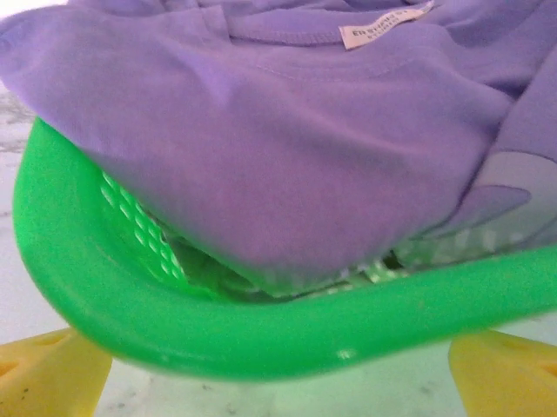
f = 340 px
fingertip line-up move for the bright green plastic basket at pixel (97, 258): Left: 42 millimetres, then up: 29 millimetres.
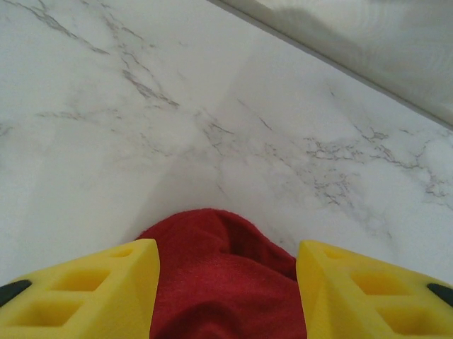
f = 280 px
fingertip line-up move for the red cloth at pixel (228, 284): Right: 0 millimetres, then down: 41 millimetres.
